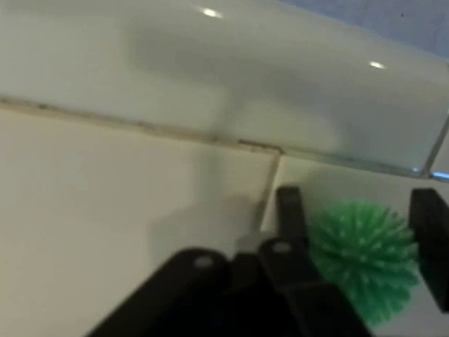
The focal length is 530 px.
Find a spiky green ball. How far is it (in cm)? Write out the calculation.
Position in the image: (362, 243)
Opposite edges: (327, 209), (409, 297)
Span in pixels = √((409 − 327)² + (297 − 209)²) = 120 px
True span ≈ 3.5 cm
Distance = focal length × true span ÷ span in pixels = 530 × 3.5 ÷ 120 = 15.5 cm
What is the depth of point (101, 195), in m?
0.15
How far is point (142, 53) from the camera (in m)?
0.14
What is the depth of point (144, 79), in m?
0.14
